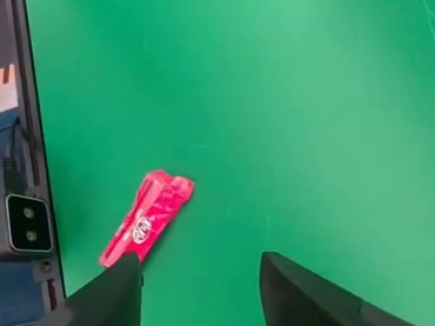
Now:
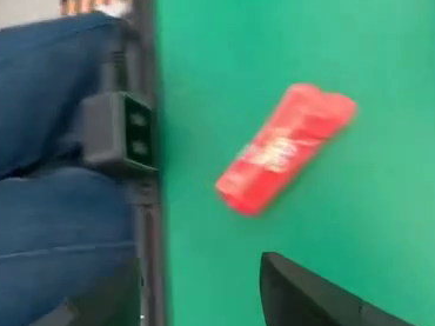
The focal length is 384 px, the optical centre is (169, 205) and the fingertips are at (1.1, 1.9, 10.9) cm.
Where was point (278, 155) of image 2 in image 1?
[140, 231]
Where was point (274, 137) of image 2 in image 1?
[136, 216]
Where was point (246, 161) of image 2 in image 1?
[119, 238]
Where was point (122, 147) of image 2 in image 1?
[11, 242]
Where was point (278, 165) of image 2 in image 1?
[140, 238]
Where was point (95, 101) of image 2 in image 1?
out of view
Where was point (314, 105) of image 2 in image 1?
[164, 187]
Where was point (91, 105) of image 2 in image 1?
out of view
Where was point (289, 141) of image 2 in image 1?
[147, 217]
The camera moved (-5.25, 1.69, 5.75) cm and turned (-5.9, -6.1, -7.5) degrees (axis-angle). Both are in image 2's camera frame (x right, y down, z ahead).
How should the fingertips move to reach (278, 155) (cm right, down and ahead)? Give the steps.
In image 1: (140, 231)
Lens distortion: small
Without the rotation = (140, 231) rotated by (5.9, 6.1, 7.5) degrees = (180, 190)
Disparity in x = 180 - 278 = -98 px
Pixels from centre = 180 - 169 = 11 px
Depth = (focal length * move right - pixels from centre * move ahead) / disparity = (384 * (-5.25) - 11 * 5.75) / (-98) = (-2016 - 63.25) / (-98) = -2079.25 / (-98) = 21.2 cm
Right of the camera = (x - centre x) * depth / focal length = (278 - 169) * 21.2 / 384 = 6.0 cm
Down from the camera = (y - centre y) * depth / focal length = (155 - 205) * 21.2 / 384 = -2.8 cm
Offset = (right, down, depth) - fingertips = (6.0, -2.8, 21.2) - (1.1, 1.9, 10.9) = (4.9, -4.7, 10.3) cm
Between the fingers? no
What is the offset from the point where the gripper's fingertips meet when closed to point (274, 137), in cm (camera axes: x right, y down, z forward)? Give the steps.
In image 1: (136, 216)
Lens distortion: small
Without the rotation = (136, 216) rotated by (5.9, 6.1, 7.5) degrees = (178, 175)
Disparity in x = 178 - 274 = -96 px
Pixels from centre = 178 - 169 = 9 px
Depth = (focal length * move right - pixels from centre * move ahead) / disparity = (384 * (-5.25) - 9 * 5.75) / (-96) = (-2016 - 51.75) / (-96) = -2067.75 / (-96) = 21.5 cm
Right of the camera = (x - centre x) * depth / focal length = (274 - 169) * 21.5 / 384 = 5.9 cm
Down from the camera = (y - centre y) * depth / focal length = (137 - 205) * 21.5 / 384 = -3.8 cm
Offset = (right, down, depth) - fingertips = (5.9, -3.8, 21.5) - (1.1, 1.9, 10.9) = (4.8, -5.7, 10.6) cm
Between the fingers? no
